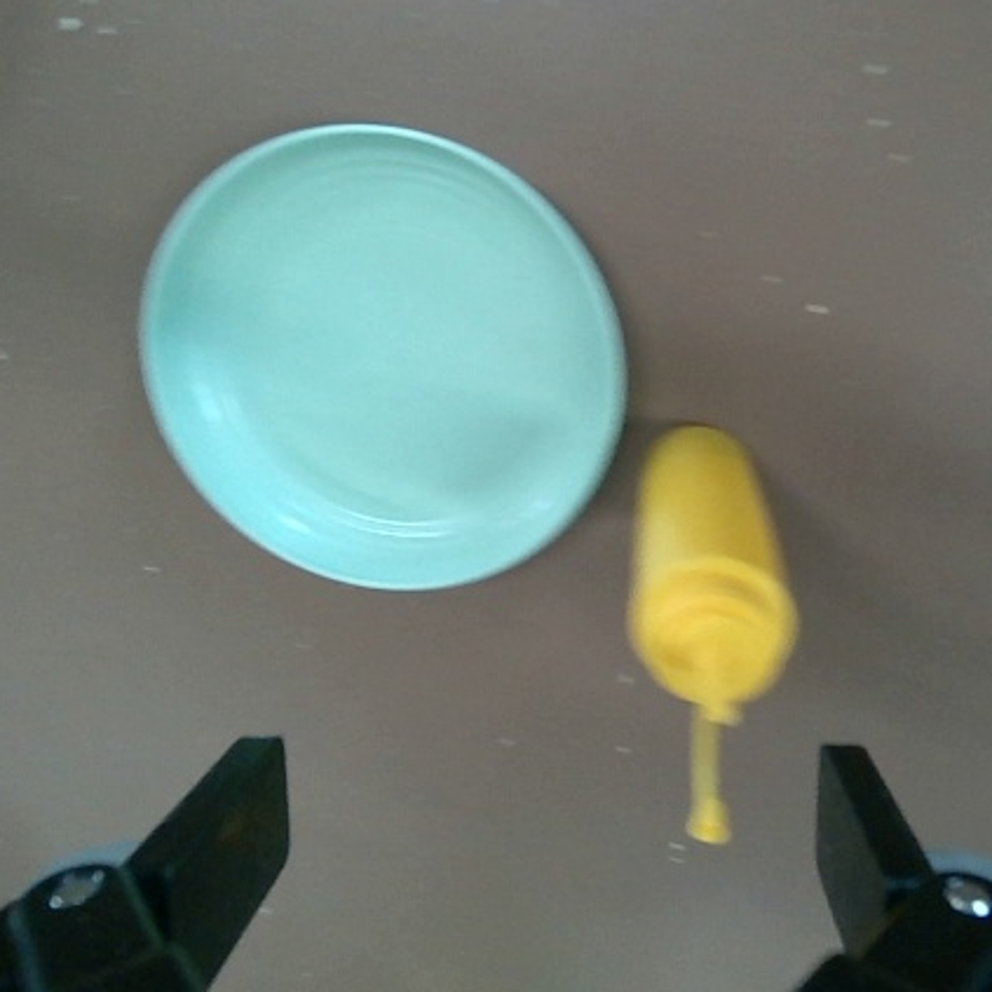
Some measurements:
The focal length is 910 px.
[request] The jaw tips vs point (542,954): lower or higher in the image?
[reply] In the image, the jaw tips appear higher than point (542,954).
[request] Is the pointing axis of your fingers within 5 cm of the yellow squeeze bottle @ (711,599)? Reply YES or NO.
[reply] YES
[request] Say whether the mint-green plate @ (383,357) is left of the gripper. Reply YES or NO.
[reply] YES
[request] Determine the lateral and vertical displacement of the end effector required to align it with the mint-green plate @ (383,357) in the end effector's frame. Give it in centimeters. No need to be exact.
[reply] You'd move 9 cm to the left and 7 cm up.
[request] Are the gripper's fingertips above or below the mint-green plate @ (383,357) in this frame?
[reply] The gripper's fingertips appear below the mint-green plate @ (383,357) in the frame.
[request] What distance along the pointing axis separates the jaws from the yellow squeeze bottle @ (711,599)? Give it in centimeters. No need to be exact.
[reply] About 10 cm.
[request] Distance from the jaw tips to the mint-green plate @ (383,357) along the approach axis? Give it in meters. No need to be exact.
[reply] Close to 0.24 m.
